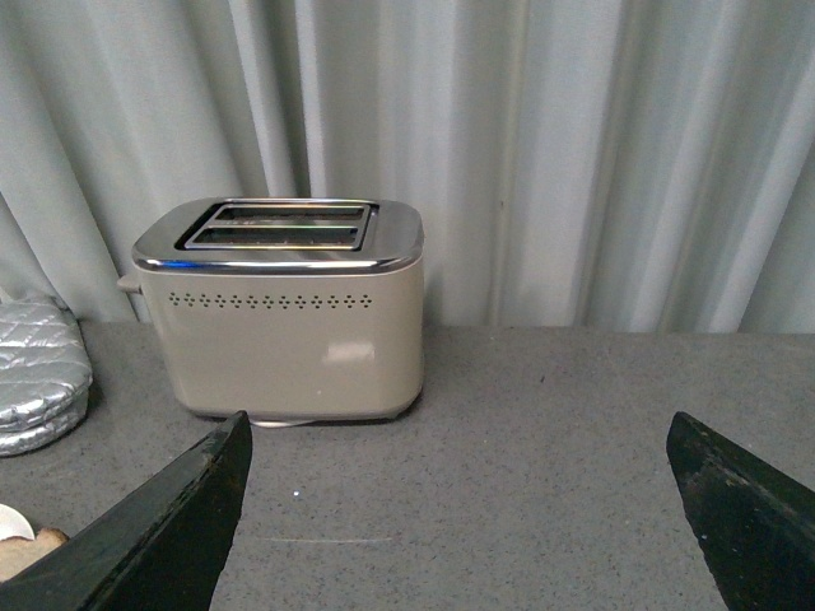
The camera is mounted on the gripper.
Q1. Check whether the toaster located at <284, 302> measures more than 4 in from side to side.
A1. Yes.

